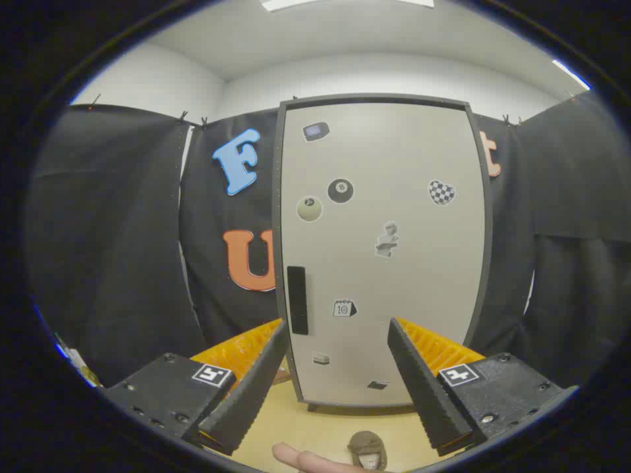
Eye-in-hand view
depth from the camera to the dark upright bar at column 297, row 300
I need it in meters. 0.364 m
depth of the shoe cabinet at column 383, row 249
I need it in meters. 0.327 m
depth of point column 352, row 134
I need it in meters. 0.328 m
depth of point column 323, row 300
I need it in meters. 0.353 m
